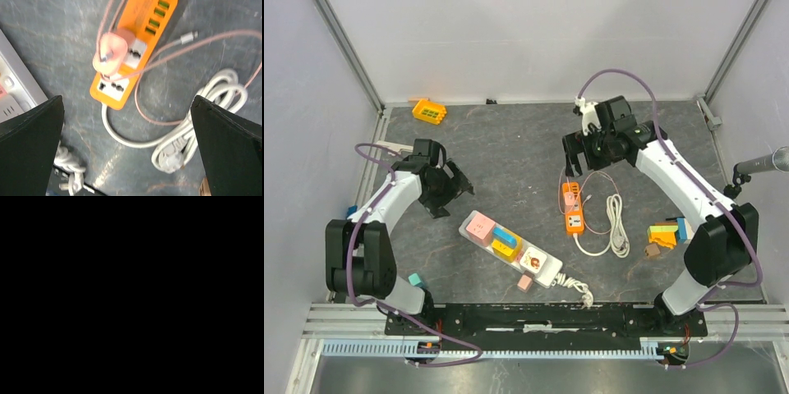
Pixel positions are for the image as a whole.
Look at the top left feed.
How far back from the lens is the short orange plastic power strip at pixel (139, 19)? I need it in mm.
It's about 240 mm away.
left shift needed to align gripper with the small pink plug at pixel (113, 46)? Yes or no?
yes
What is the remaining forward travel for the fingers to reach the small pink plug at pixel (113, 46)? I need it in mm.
Still 74 mm.
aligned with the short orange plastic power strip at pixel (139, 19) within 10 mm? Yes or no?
no
